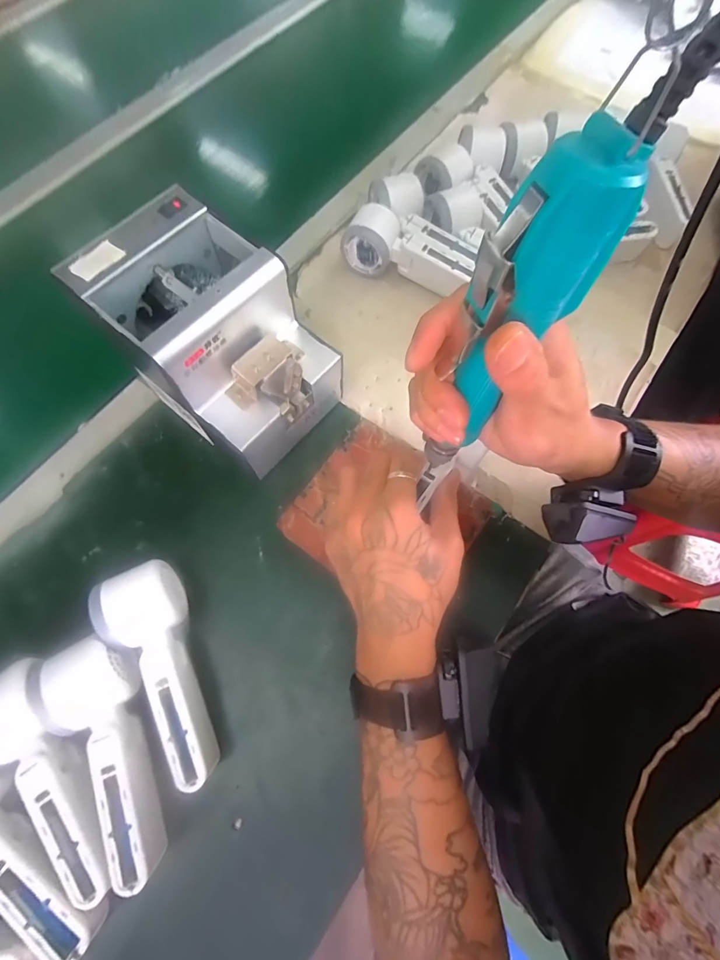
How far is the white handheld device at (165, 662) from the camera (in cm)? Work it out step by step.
Edge pixels: (112, 577), (211, 774)
True span ≈ 17.1 cm
Apparent span = √((211 - 112)² + (774 - 577)²) = 220 px
Focal length ≈ 410 px
Distance from the camera = focal length · true span / apparent span = 410 · 17.1 / 220 = 31.9 cm
